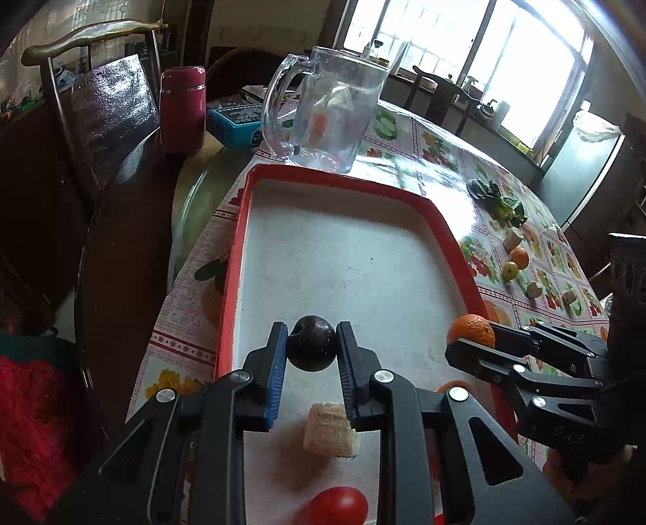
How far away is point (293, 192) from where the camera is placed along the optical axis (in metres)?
0.235

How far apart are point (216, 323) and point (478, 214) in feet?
1.382

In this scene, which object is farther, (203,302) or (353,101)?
(353,101)

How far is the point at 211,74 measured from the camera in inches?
48.81

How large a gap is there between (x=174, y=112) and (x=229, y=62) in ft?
4.968

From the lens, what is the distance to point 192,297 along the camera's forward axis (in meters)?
0.158

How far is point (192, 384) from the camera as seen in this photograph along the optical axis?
12.5cm

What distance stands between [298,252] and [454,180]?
1.161 ft

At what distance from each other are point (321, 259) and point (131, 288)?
16.9cm

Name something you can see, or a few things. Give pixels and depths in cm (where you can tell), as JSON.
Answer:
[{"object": "dark round fruit", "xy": [312, 343], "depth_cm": 11.2}, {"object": "red-rimmed tray", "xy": [238, 258]}]

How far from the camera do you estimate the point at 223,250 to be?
0.188 m

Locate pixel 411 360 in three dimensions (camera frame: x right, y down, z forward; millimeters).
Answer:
(75, 71, 165)

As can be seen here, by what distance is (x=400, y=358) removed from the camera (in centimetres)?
16.4

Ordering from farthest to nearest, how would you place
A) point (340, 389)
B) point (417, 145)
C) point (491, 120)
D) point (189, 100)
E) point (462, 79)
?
point (491, 120) > point (462, 79) > point (417, 145) > point (189, 100) > point (340, 389)

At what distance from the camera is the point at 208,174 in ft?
0.816

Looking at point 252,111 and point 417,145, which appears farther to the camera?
point 417,145

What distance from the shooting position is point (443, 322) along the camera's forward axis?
0.193m

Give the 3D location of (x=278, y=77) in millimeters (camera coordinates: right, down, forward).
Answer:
(-27, -157, 163)
